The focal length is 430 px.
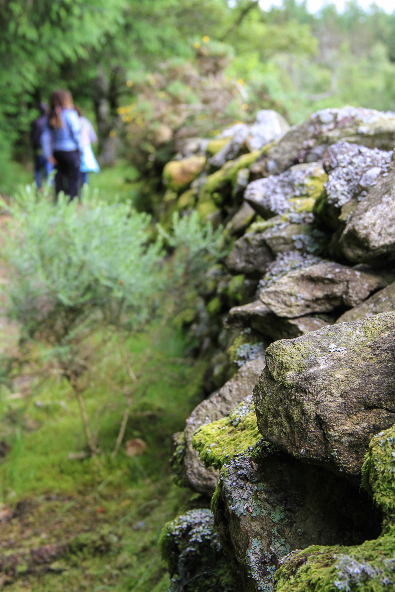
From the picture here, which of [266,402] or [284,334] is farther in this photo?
[284,334]

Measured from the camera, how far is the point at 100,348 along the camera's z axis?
4.27 metres

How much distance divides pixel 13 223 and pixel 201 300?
252cm

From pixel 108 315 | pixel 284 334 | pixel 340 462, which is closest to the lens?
pixel 340 462

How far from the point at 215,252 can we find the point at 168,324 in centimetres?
193

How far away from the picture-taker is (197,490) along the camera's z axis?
7.11ft

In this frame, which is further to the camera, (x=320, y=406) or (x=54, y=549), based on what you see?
(x=54, y=549)

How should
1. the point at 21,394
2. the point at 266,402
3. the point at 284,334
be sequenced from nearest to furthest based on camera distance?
the point at 266,402
the point at 284,334
the point at 21,394

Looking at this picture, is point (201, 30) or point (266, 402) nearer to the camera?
point (266, 402)

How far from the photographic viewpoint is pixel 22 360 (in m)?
4.04

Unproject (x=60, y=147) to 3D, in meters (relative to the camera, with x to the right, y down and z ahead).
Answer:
(-2.49, -2.70, 7.79)

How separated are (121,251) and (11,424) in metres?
2.16

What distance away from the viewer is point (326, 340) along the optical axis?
1529mm

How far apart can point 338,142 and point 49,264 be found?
8.43 ft

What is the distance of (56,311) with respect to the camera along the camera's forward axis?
3.83 m

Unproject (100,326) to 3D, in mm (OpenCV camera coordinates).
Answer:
(-929, 291, 4105)

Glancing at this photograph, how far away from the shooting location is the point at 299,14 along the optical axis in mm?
68750

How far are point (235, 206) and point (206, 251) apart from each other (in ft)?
2.19

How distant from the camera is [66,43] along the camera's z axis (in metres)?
10.1

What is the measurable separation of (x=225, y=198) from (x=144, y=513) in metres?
3.49

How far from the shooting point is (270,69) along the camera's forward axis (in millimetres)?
13789

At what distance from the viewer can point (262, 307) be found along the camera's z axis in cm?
252

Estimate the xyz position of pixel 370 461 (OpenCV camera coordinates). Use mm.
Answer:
(448, 429, 1111)
